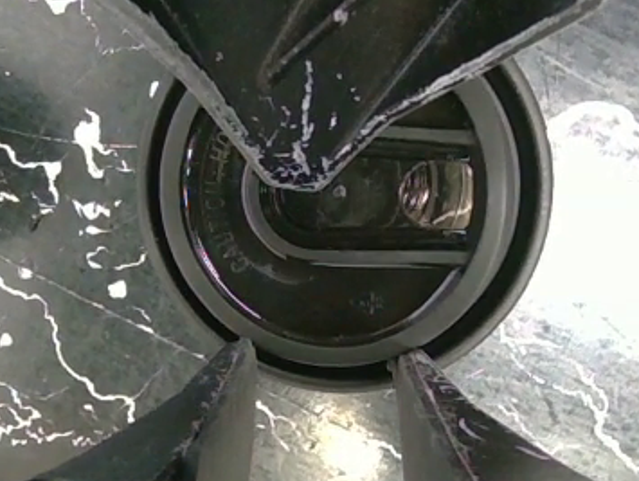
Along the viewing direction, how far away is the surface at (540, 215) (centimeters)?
Depth: 14.2 cm.
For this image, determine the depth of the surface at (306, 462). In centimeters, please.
Around 25.3 cm.
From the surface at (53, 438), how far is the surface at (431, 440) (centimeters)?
Roughly 20.4 cm.
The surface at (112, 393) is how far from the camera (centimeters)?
The camera is 26.0 cm from the surface at (112, 393).
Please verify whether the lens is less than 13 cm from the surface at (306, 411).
No
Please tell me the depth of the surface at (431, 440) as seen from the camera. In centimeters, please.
The depth is 10.4 cm.
